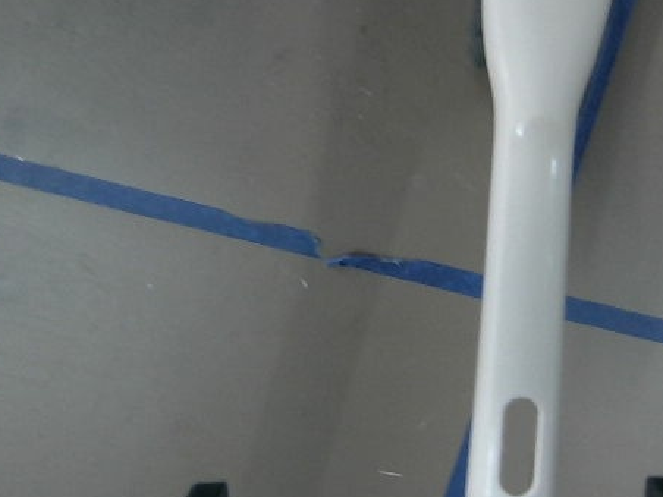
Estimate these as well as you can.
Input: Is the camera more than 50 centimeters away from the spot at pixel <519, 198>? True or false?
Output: False.
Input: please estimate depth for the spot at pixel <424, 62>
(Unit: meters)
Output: Close to 0.245 meters.
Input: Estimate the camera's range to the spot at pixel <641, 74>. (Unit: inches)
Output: 9.4 inches.
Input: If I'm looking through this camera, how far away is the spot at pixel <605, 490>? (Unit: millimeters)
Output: Around 283 millimeters.
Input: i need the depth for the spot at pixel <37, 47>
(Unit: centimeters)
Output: I'd say 25.6 centimeters.
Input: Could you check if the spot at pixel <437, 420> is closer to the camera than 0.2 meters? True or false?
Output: False.
